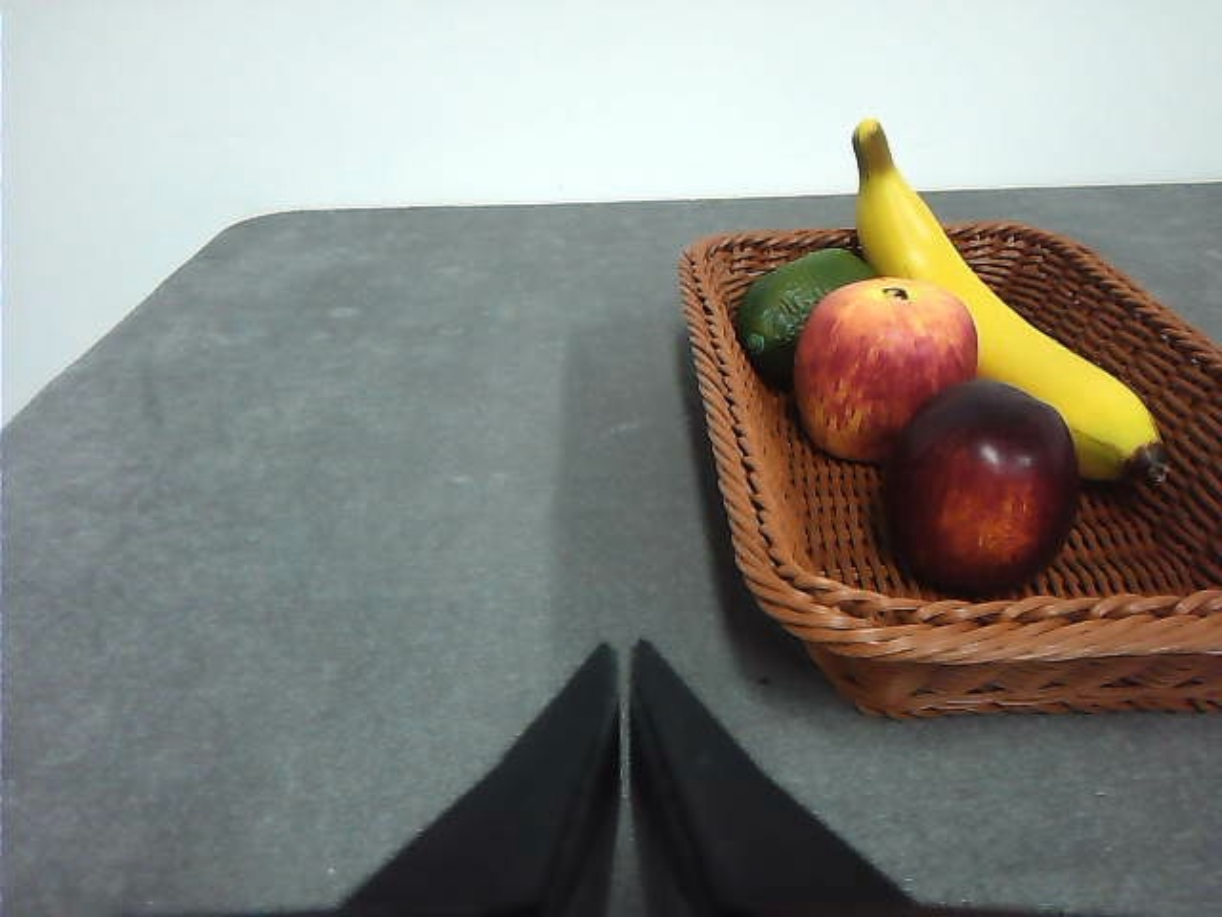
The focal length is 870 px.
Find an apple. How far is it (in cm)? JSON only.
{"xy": [884, 342], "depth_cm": 32.2}
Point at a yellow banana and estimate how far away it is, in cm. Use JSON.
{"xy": [1117, 444], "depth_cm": 31.1}
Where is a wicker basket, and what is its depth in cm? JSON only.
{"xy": [1114, 629], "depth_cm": 21.5}
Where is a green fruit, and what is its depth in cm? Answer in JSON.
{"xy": [774, 310], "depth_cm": 38.9}
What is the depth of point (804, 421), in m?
0.360
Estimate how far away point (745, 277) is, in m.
0.443
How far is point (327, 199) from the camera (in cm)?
69.9
